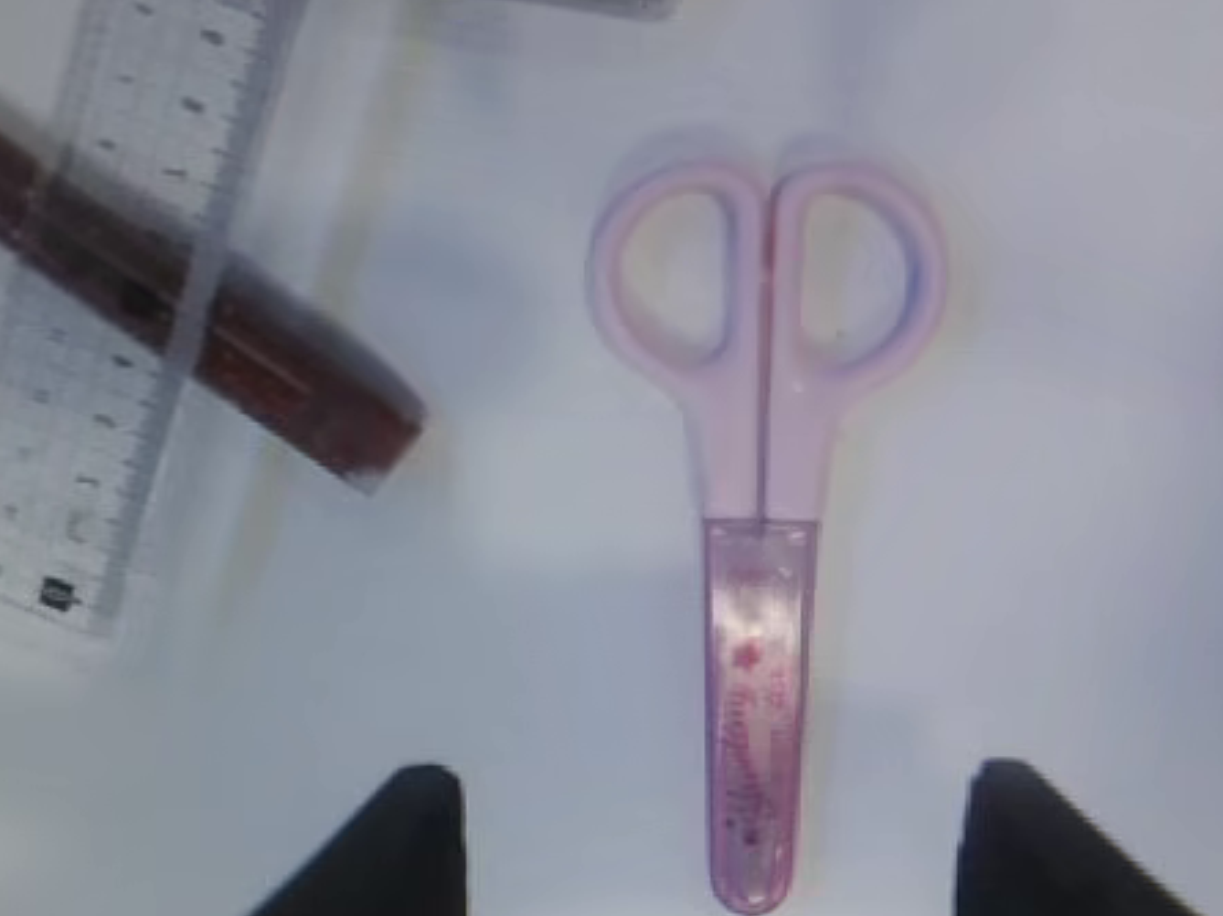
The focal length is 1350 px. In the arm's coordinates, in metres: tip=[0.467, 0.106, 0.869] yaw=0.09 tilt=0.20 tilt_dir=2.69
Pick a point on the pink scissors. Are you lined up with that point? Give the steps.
Pink scissors: at (760, 533)
Spot straight below the gripper: (803, 547)
Error right in the picture ≈ -0.007 m
Error up in the picture ≈ 0.002 m
Picture right, in the arm's axes = (cos(yaw), sin(yaw)) = (cos(0.09), sin(0.09)) = (0.996, 0.090)
Picture up, in the arm's axes = (-sin(yaw), cos(yaw)) = (-0.090, 0.996)
Move = error right × picture right + error up × picture up = -0.007 × (0.996, 0.090) + 0.002 × (-0.090, 0.996) = (-0.007, 0.001) m
New position = tip + move = (0.467, 0.106) + (-0.007, 0.001) = (0.460, 0.107) m
Length of the move = √((-0.007)² + 0.001²) = 0.007 m
Lined up (within 0.02 m)? 0.007 < 0.02, so yes
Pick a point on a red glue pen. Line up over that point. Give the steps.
Red glue pen: at (105, 259)
Spot straight below the gripper: (803, 547)
Error right in the picture ≈ -0.109 m
Error up in the picture ≈ 0.042 m
Picture right, in the arm's axes = (cos(yaw), sin(yaw)) = (cos(0.09), sin(0.09)) = (0.996, 0.090)
Picture up, in the arm's axes = (-sin(yaw), cos(yaw)) = (-0.090, 0.996)
Move = error right × picture right + error up × picture up = -0.109 × (0.996, 0.090) + 0.042 × (-0.090, 0.996) = (-0.112, 0.032) m
New position = tip + move = (0.467, 0.106) + (-0.112, 0.032) = (0.355, 0.138) m
Length of the move = √((-0.112)² + 0.032²) = 0.116 m
Lined up before the move (within 0.02 m)? 0.116 ≥ 0.02, so no
